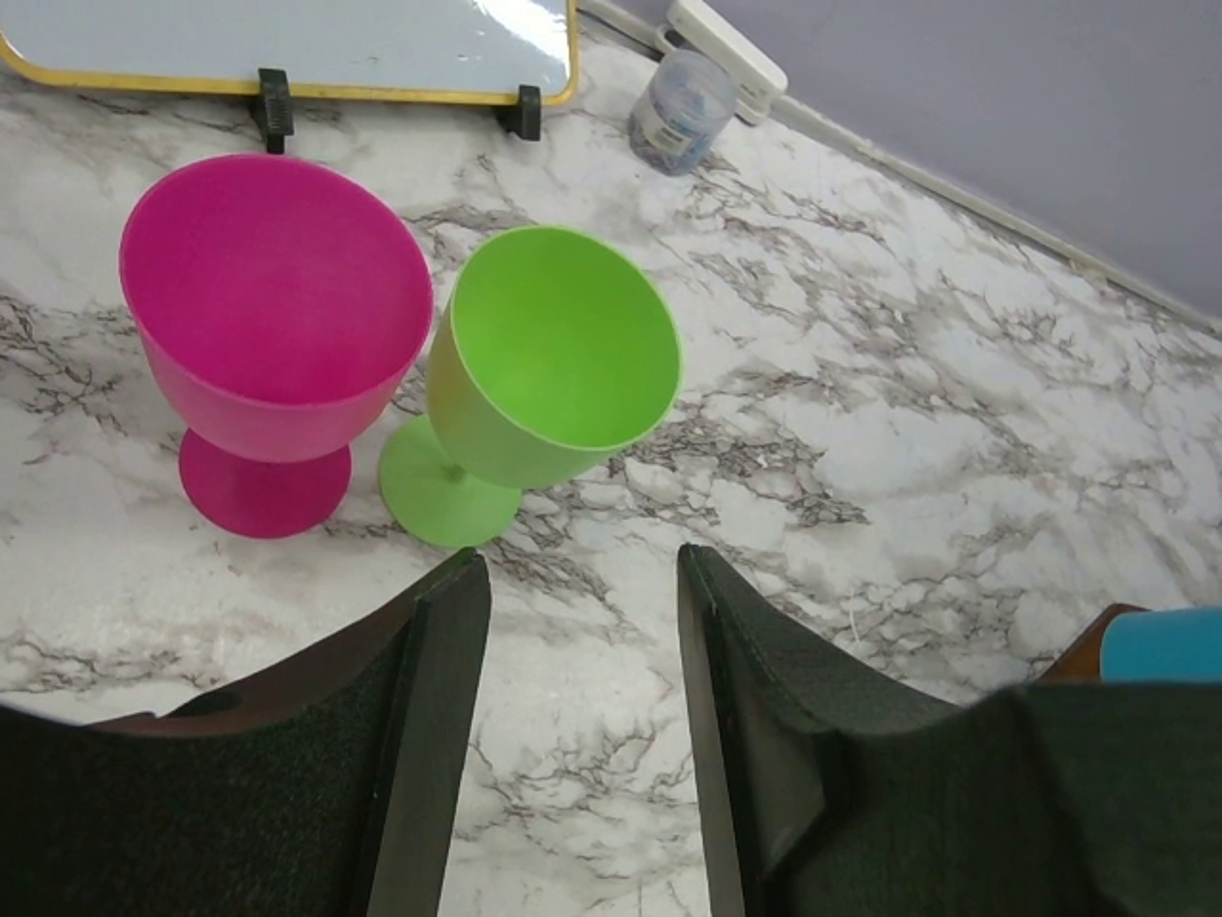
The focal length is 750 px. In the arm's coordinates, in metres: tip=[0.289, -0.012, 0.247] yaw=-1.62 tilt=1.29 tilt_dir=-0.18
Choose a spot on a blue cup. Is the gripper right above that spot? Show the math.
Blue cup: pixel (1148, 644)
Spot straight below the gripper: (383, 680)
Offset right in the picture: about 0.356 m
Offset up in the picture: about 0.019 m
Picture right, in the arm's axes = (cos(yaw), sin(yaw)) = (cos(-1.62), sin(-1.62)) = (-0.049, -0.999)
Picture up, in the arm's axes = (-sin(yaw), cos(yaw)) = (0.999, -0.049)
Move = offset right * picture right + offset up * picture up = 0.356 * (-0.049, -0.999) + 0.019 * (0.999, -0.049) = (0.002, -0.357) m
New position = tip + move = (0.289, -0.012) + (0.002, -0.357) = (0.291, -0.369) m
Distance to move = sqrt(0.002^2 + (-0.357)^2) = 0.357 m
Lined up (within 0.02 m)? 0.357 >= 0.02, so no
